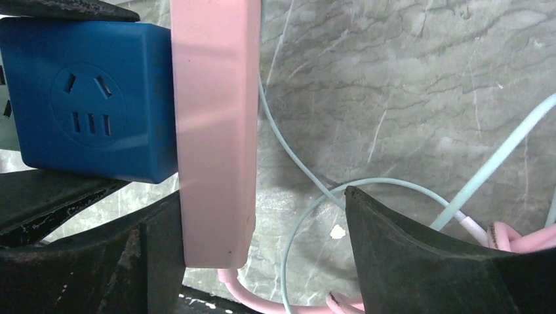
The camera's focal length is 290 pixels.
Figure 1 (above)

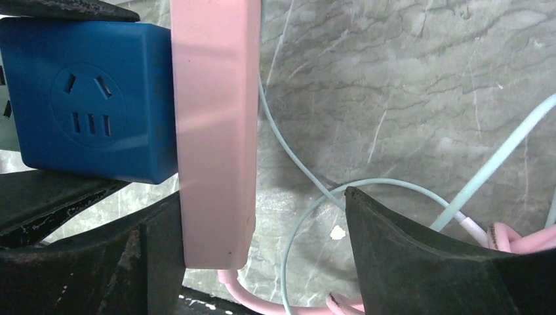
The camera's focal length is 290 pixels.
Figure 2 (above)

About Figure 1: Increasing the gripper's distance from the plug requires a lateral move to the right.
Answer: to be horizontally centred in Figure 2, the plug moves right.
